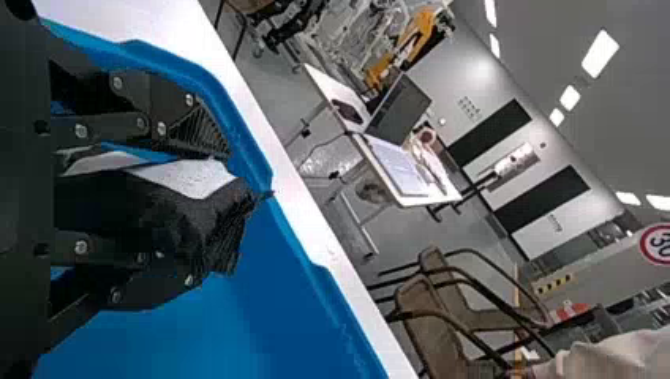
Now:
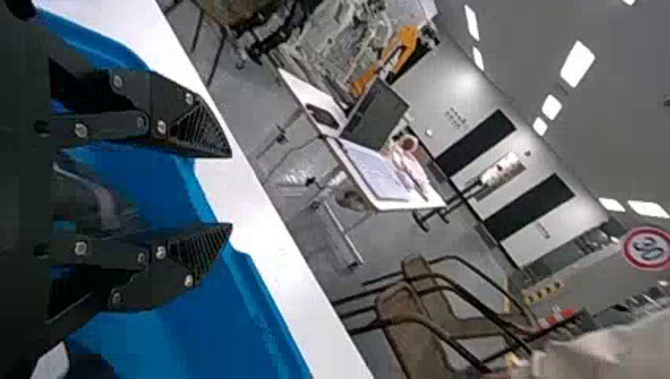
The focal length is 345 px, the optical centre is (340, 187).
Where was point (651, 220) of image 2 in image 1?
[668, 214]
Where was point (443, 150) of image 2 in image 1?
[455, 140]
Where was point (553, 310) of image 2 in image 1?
[565, 303]
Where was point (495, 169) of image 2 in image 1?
[508, 160]
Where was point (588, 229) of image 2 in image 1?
[602, 222]
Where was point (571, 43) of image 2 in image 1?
[595, 33]
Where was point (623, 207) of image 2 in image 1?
[640, 201]
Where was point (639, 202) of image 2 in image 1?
[657, 197]
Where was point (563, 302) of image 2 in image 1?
[574, 295]
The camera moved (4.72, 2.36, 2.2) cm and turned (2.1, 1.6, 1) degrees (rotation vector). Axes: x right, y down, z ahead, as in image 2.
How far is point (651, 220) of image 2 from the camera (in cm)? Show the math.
Match in image 1: (668, 214)
Lens distortion: small
With the camera's turn undone = (668, 214) rotated by (-2.1, -1.6, -1) degrees = (652, 220)
Parallax in x = 652 − 651 = 1 px, too small to triangulate
Depth by eye ≈ 590.6 cm
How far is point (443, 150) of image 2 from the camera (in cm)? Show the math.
Match in image 1: (455, 140)
Lens distortion: small
With the camera's turn undone = (455, 140) rotated by (-2.1, -1.6, -1) degrees = (443, 151)
Parallax in y = 151 − 150 = 1 px, too small to triangulate
Depth by eye ≈ 823.1 cm
